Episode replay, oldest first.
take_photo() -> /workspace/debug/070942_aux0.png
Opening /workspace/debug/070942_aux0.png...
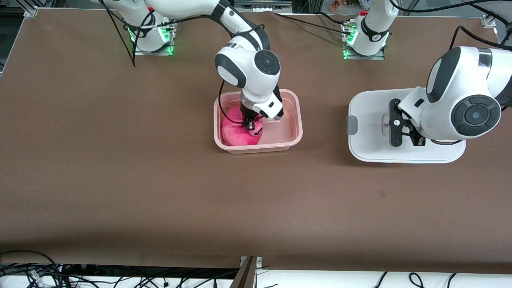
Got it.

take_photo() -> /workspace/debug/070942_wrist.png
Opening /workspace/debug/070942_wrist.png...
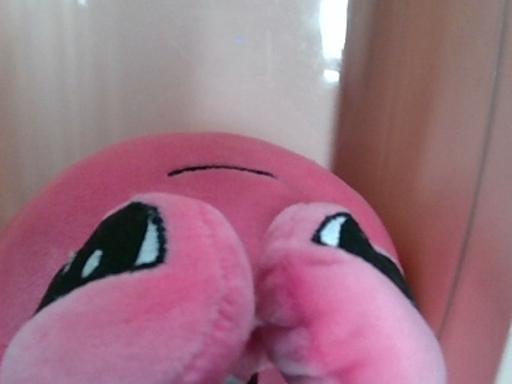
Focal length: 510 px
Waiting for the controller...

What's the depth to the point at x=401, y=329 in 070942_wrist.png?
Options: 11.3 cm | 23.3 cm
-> 11.3 cm
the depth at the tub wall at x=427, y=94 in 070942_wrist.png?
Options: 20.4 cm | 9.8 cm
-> 20.4 cm
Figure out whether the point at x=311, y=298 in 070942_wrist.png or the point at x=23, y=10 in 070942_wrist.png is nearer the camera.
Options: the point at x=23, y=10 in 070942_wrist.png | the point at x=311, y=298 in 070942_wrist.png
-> the point at x=311, y=298 in 070942_wrist.png
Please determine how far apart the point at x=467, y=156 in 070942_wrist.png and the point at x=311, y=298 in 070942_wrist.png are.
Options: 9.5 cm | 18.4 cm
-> 9.5 cm
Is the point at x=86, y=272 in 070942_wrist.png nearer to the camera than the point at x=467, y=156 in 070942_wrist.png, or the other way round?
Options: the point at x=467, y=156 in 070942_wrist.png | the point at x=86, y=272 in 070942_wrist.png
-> the point at x=86, y=272 in 070942_wrist.png
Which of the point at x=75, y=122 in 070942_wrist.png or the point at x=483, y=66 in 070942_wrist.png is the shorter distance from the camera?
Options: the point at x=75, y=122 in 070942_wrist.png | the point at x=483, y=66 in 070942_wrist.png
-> the point at x=483, y=66 in 070942_wrist.png
